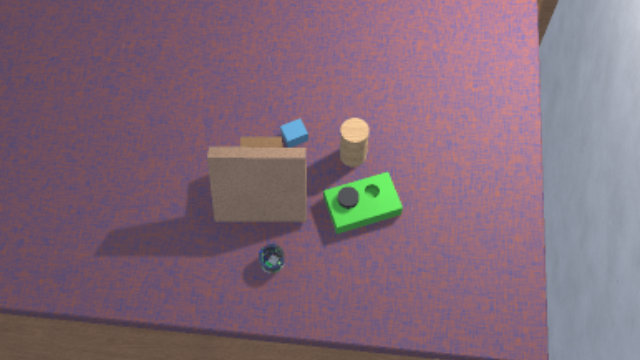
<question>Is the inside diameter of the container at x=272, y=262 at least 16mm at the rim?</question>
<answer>yep</answer>
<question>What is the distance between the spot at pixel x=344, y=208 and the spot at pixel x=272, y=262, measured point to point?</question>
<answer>121mm</answer>
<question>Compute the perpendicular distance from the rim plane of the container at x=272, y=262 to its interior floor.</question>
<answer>16mm</answer>
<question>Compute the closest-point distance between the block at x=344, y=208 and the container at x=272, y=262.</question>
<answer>78mm</answer>
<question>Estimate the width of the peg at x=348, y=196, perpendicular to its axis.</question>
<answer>29mm</answer>
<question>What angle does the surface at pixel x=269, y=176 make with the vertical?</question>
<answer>25 degrees</answer>
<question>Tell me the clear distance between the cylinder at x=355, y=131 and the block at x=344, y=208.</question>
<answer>32mm</answer>
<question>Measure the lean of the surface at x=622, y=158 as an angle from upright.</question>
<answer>0 degrees</answer>
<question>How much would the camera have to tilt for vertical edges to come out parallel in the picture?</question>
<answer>63 degrees</answer>
